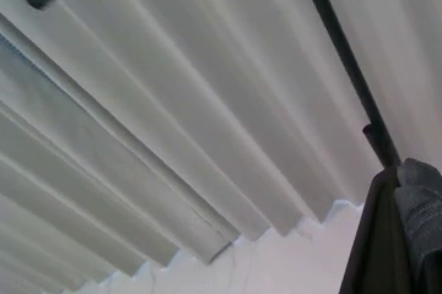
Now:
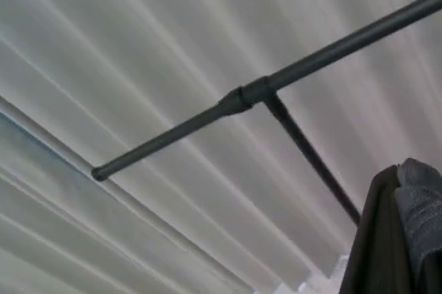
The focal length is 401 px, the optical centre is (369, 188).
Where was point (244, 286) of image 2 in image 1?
[231, 228]
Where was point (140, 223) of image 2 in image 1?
[115, 147]
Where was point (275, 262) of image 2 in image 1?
[264, 203]
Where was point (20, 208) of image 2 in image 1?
out of view
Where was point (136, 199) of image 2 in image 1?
[110, 115]
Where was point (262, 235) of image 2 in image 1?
[250, 170]
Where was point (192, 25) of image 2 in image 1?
out of view
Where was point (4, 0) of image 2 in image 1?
out of view
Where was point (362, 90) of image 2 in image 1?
out of view
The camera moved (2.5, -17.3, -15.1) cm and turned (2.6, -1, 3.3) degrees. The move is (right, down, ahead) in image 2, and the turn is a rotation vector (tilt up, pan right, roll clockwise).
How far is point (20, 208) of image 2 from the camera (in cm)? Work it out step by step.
Same point in image 1: out of view, so can't triangulate
Depth ≈ 144.5 cm
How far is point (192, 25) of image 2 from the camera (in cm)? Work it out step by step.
Same point in image 1: out of view, so can't triangulate
Depth ≈ 106.7 cm
